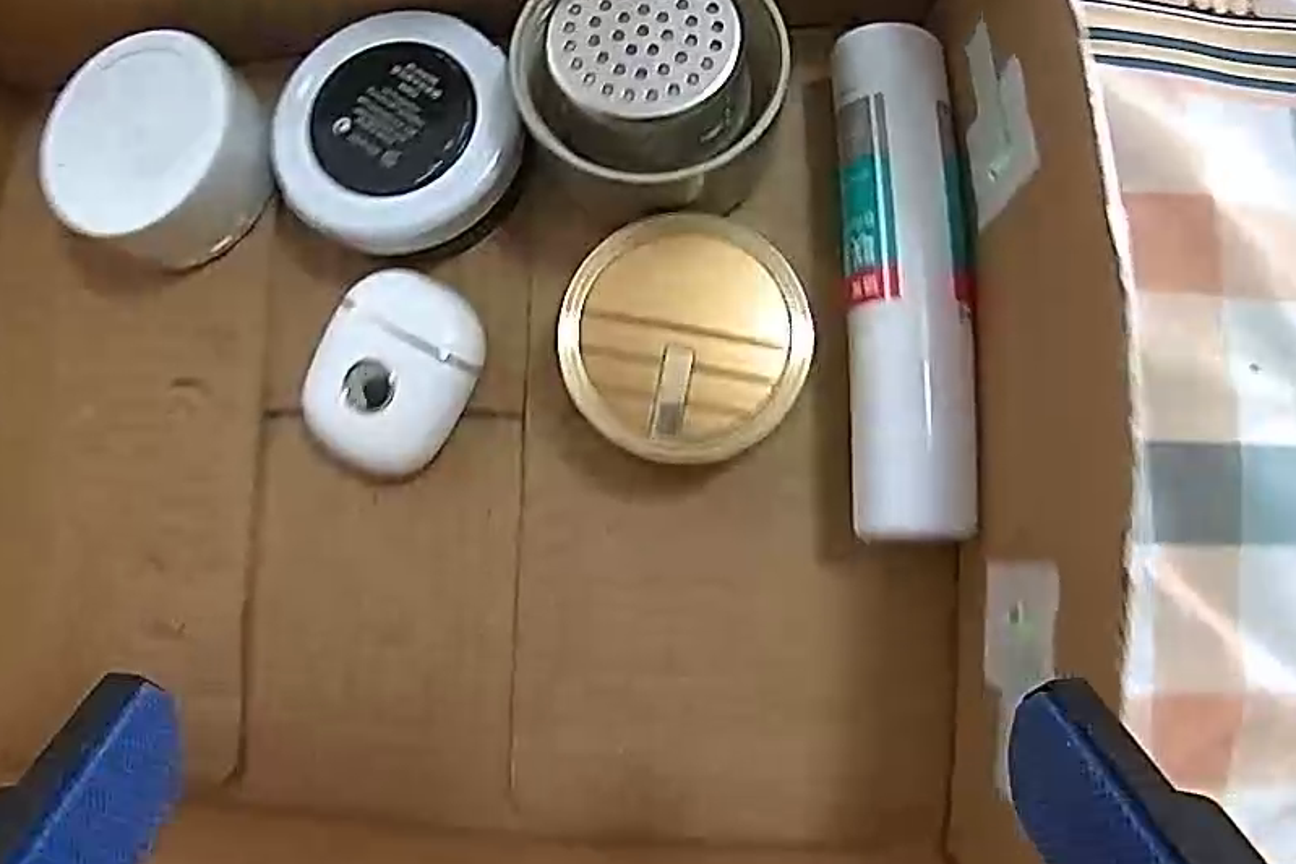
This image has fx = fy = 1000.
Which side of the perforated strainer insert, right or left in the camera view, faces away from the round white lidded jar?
Right.

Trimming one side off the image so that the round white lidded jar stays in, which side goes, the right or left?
Right.

